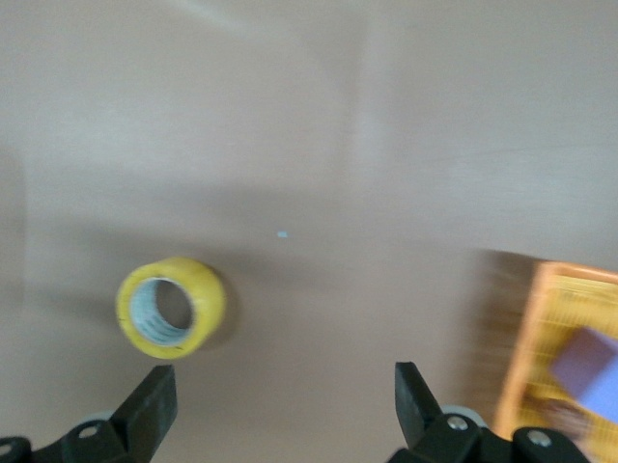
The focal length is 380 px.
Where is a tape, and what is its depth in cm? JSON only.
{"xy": [151, 333], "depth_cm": 43.0}
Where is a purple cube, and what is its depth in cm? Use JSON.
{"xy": [584, 367], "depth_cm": 35.3}
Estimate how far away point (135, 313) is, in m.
0.418
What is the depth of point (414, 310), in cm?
42.0
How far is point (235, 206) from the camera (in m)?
0.440
